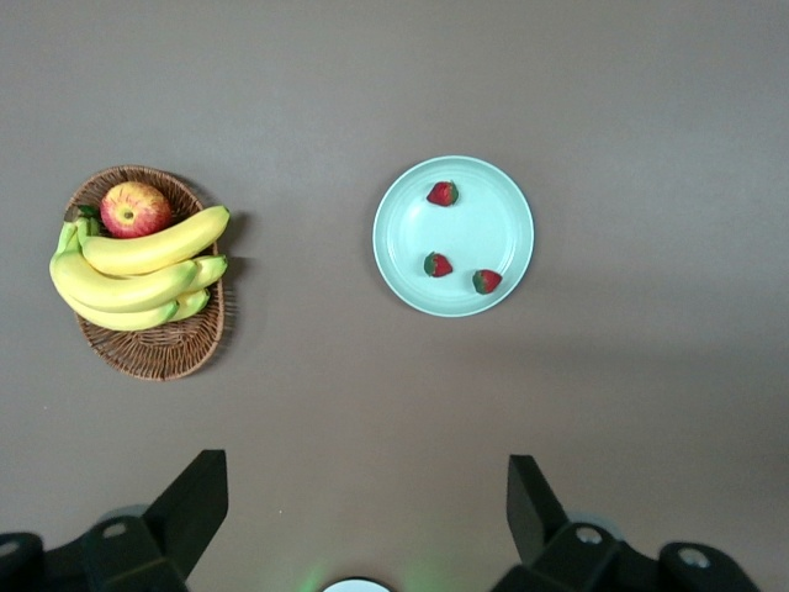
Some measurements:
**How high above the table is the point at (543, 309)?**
around 0.0 centimetres

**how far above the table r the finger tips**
around 47.5 centimetres

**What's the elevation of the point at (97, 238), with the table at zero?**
around 7.6 centimetres

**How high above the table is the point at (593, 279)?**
around 0.0 centimetres

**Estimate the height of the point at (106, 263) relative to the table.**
around 9.1 centimetres

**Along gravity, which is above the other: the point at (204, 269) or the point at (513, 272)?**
the point at (204, 269)

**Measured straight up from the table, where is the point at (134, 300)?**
around 10.5 centimetres

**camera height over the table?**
around 62.4 centimetres

